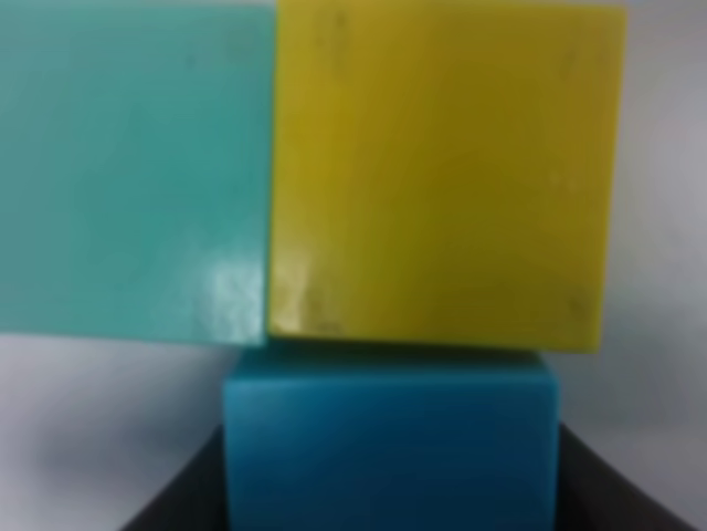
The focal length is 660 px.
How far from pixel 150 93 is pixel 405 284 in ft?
0.115

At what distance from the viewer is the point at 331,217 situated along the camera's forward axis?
73mm

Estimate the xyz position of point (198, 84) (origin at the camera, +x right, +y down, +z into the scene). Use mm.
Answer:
(-17, -20, 73)

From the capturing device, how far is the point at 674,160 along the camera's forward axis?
10.4 cm

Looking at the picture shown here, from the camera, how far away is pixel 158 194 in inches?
2.94

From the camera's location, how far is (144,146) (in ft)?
0.245

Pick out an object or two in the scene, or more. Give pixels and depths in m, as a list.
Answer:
- teal-green block (134,166): 0.075 m
- yellow block (442,166): 0.072 m
- blue block (387,444): 0.081 m

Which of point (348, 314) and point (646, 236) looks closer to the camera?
point (348, 314)

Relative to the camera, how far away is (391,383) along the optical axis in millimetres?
80

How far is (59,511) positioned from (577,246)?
71 millimetres

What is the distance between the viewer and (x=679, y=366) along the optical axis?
10.7 centimetres

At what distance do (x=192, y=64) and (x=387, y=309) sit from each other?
0.112 ft

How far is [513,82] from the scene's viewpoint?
71mm

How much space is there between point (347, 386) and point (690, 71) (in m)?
0.072

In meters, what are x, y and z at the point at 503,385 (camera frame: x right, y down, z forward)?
(0.018, 0.014, 0.079)

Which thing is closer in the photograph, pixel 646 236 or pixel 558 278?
pixel 558 278

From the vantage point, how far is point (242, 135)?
73 mm
